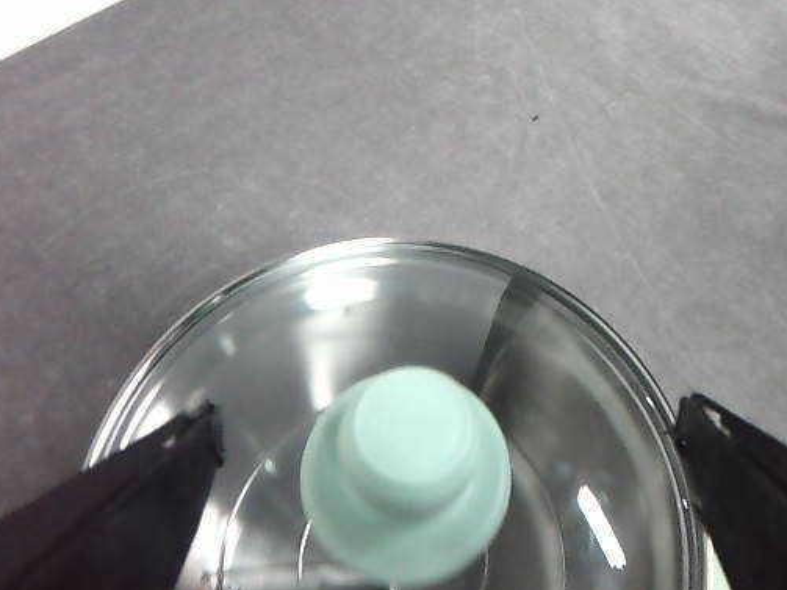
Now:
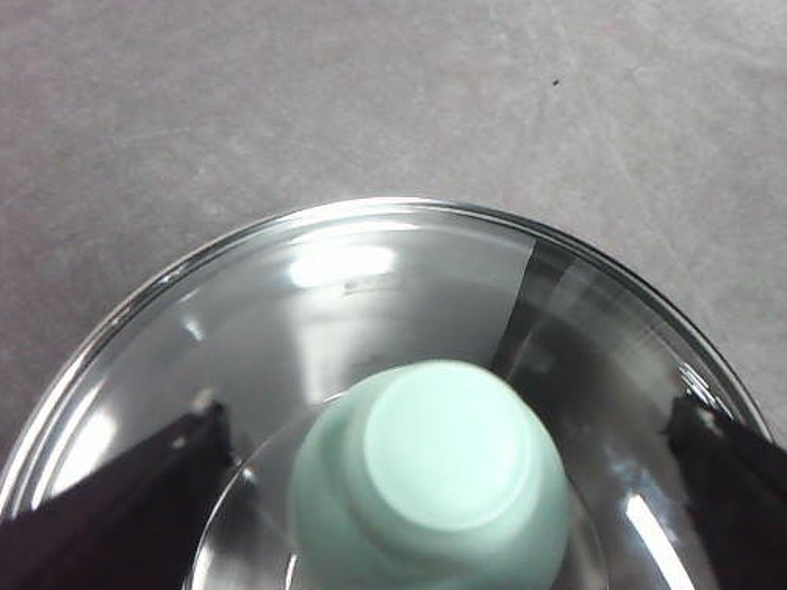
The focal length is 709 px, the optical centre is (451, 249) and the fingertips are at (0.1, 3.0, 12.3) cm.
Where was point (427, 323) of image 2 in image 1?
[416, 340]
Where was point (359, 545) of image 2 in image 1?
[350, 501]
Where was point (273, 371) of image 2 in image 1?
[287, 380]
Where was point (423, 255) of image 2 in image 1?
[411, 286]
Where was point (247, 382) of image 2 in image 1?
[268, 389]
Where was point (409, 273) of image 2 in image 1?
[398, 300]
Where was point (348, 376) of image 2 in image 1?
[348, 383]
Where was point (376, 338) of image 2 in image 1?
[372, 353]
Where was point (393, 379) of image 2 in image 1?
[375, 380]
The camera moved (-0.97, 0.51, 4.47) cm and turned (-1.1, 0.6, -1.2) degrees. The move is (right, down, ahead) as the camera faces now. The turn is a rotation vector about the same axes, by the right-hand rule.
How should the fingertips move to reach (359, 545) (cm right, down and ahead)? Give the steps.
In image 1: (350, 501)
Lens distortion: small
With the camera's turn undone = (350, 501) rotated by (1.1, -0.6, 1.2) degrees = (338, 484)
Disparity in y = 484 − 545 = -61 px
Pixels from centre = 484 − 249 = 235 px
Depth = (focal length × move down − pixels from centre × move ahead) / disparity = (709 × 0.51 − 235 × 4.47) / (-61) = (361.59 − 1050.45) / (-61) = -688.86 / (-61) = 11.3 cm
Right of the camera = (x − centre x) × depth / focal length = (359 − 451) × 11.3 / 709 = -1.5 cm
Down from the camera = (y − centre y) × depth / focal length = (545 − 249) × 11.3 / 709 = 4.7 cm
Offset = (right, down, depth) − fingertips = (-1.5, 4.7, 11.3) − (0.1, 3.0, 12.3) = (-1.6, 1.7, -1.0) cm
Would closing now pinch that exact spot? maybe
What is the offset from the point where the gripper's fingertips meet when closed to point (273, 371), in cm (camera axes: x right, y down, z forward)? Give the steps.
In image 1: (287, 380)
Lens distortion: small
With the camera's turn undone = (287, 380) rotated by (1.1, -0.6, 1.2) degrees = (277, 363)
Disparity in y = 363 − 371 = -8 px, too small to triangulate
Depth by eye ≈ 17.2 cm
Right of the camera = (x − centre x) × depth / focal length = (273 − 451) × 17.2 / 709 = -4.3 cm
Down from the camera = (y − centre y) × depth / focal length = (371 − 249) × 17.2 / 709 = 3.0 cm
Offset = (right, down, depth) − fingertips = (-4.3, 3.0, 17.2) − (0.1, 3.0, 12.3) = (-4.4, 0.0, 4.9) cm
Would closing now pinch that exact spot? no
